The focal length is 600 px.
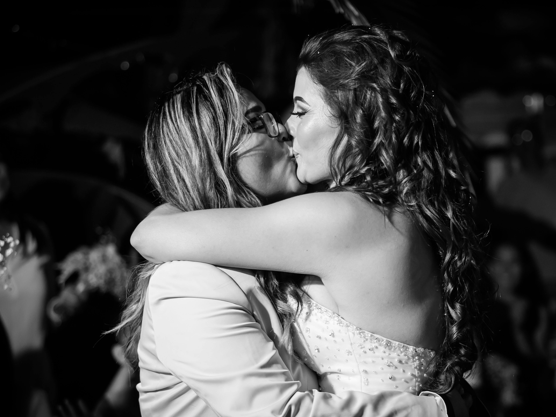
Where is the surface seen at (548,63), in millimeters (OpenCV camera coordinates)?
(1821, -980, 3937)

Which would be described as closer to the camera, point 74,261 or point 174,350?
point 174,350

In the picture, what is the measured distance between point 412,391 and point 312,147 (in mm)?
690

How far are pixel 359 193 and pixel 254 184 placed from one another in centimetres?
34

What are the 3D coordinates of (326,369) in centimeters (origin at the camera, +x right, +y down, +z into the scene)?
(13, 42, 157)

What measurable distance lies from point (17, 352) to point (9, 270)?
34 cm

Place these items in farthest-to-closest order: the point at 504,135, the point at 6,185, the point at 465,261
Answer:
the point at 504,135 → the point at 6,185 → the point at 465,261

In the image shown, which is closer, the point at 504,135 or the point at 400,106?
the point at 400,106

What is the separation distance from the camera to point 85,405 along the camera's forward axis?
8.52ft

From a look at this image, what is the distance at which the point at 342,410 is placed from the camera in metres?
1.33

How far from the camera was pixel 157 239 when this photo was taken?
1481 millimetres

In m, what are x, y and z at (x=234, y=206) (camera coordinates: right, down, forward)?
(-0.12, -0.01, 1.66)

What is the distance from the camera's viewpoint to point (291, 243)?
1389 mm

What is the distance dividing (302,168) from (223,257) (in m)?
0.39

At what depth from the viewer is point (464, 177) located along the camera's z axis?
1.75m

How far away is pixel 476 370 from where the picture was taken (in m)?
2.03

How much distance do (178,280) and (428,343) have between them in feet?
2.29

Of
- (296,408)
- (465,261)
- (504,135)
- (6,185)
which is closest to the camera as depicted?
(296,408)

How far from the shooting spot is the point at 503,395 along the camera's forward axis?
152 inches

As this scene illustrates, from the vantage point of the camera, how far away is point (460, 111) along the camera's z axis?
3.42m

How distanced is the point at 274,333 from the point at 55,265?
1406 millimetres

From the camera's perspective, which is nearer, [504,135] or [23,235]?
[23,235]

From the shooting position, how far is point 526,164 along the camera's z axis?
408 cm
